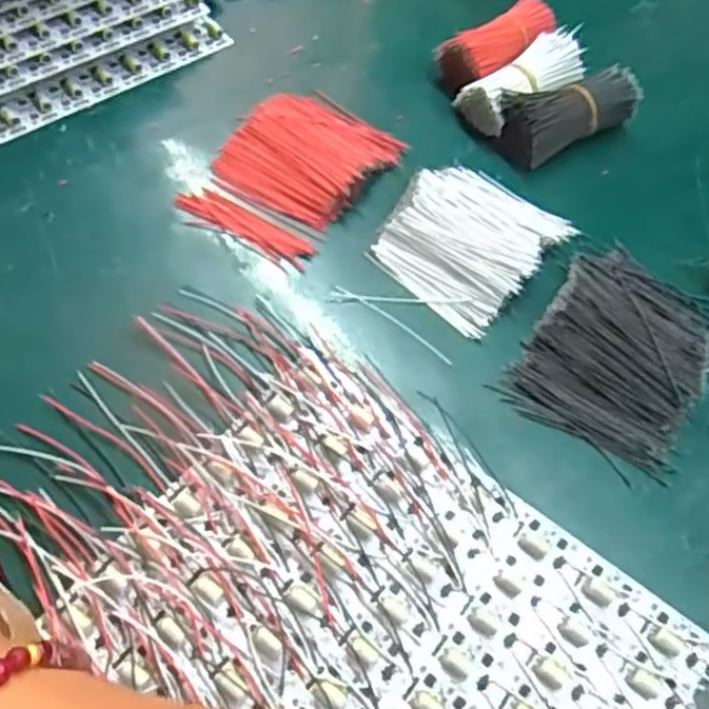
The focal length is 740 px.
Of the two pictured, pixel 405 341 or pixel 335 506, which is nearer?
pixel 335 506

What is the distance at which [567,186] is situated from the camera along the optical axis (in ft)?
1.622

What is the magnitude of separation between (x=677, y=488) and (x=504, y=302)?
0.134m

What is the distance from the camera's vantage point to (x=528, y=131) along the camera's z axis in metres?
0.474

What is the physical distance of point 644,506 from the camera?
0.376 meters

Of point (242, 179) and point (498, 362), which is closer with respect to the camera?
point (498, 362)

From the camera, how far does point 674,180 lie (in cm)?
50.5

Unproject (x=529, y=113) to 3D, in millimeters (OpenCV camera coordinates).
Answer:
(111, -153, 472)

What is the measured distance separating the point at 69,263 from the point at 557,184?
31.4cm

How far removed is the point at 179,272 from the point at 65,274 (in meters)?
0.065

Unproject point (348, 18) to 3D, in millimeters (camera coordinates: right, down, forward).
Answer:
(-5, -259, 572)

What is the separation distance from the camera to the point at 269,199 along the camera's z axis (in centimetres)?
46.3

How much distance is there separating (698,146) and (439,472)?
310 mm

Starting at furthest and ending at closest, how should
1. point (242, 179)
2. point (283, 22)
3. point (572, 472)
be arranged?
point (283, 22), point (242, 179), point (572, 472)

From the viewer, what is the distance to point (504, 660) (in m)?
0.332

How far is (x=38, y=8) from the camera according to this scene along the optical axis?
485 mm

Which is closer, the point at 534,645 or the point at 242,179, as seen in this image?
the point at 534,645

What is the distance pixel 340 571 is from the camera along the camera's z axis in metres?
0.347

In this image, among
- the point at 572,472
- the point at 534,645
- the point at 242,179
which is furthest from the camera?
the point at 242,179

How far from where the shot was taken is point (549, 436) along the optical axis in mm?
395

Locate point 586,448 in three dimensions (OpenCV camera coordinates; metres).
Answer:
(0.122, 0.049, 0.391)

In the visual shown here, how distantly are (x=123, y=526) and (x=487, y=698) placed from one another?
18.1 centimetres

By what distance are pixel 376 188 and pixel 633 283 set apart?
0.556 ft
